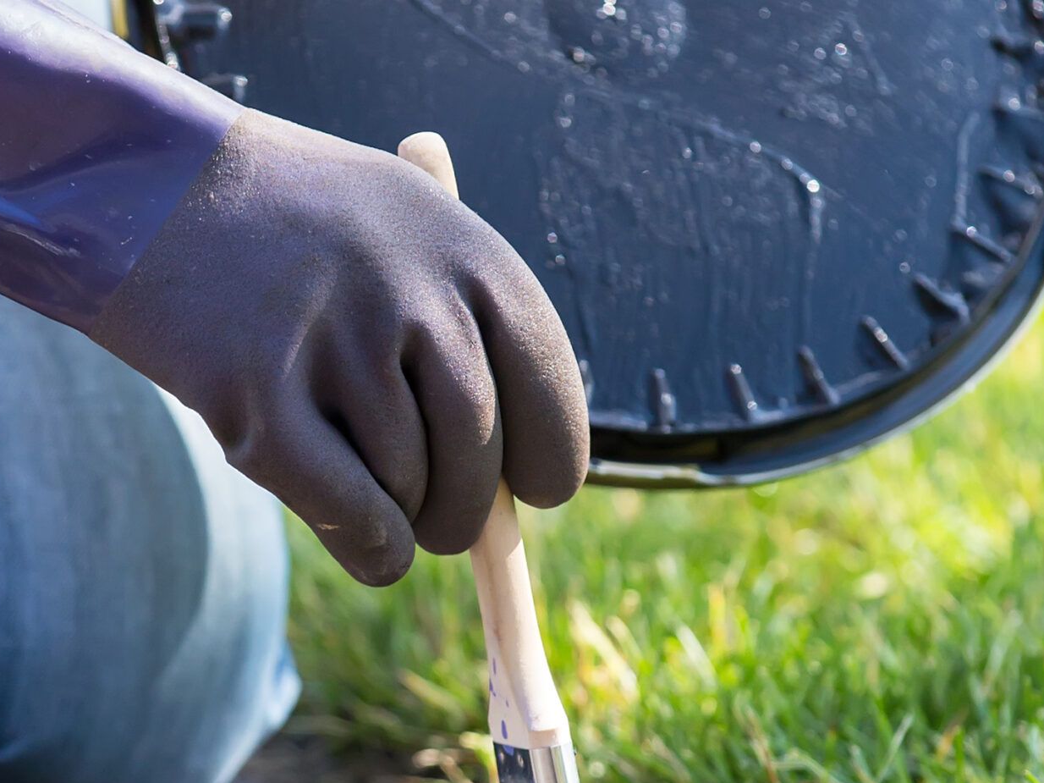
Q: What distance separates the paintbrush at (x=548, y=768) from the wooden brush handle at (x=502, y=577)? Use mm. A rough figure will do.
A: approx. 52 millimeters
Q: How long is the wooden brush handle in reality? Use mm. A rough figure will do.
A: approx. 166 millimeters
